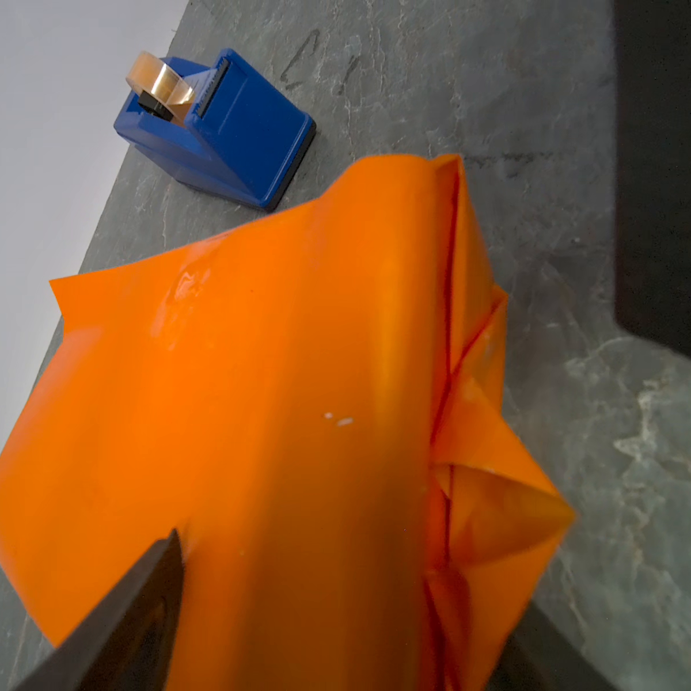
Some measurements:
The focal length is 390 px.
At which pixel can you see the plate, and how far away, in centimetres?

No plate in view.

Give me the in-plane correction for aiming the gripper at the blue tape dispenser located at (221, 131). [centimetres]

left 4, up 9

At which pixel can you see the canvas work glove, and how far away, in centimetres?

No canvas work glove in this image.

